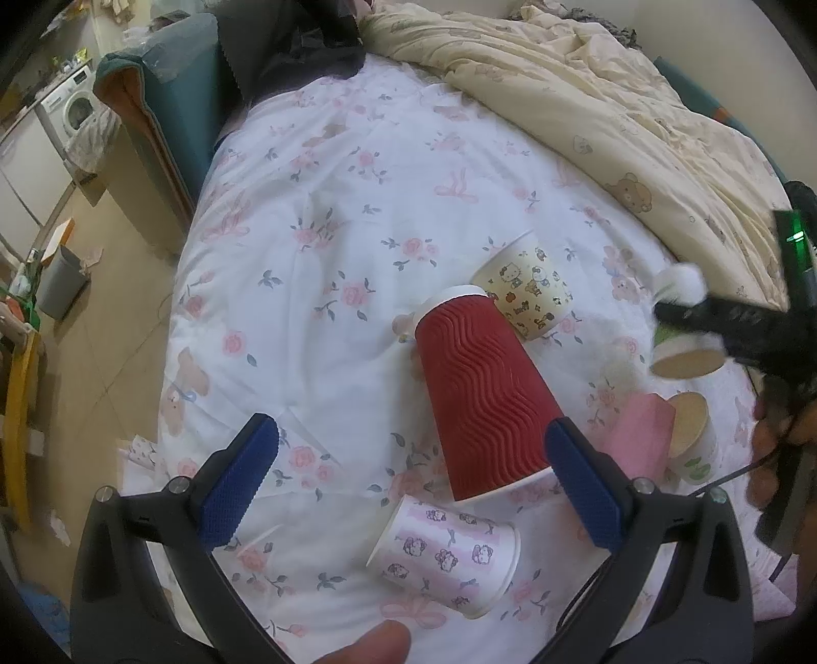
If the robot collected items in top-down order as shown in the photo, which of the patterned white cup @ (449, 556) or the red ribbed cup @ (495, 406) would be collected earlier?
a) the patterned white cup
b) the red ribbed cup
Answer: b
If you crop this photo a little at a time from the top edge, which of the red ribbed cup @ (495, 406) or the patterned white cup @ (449, 556) gets cut off first?
a) the patterned white cup
b) the red ribbed cup
Answer: b
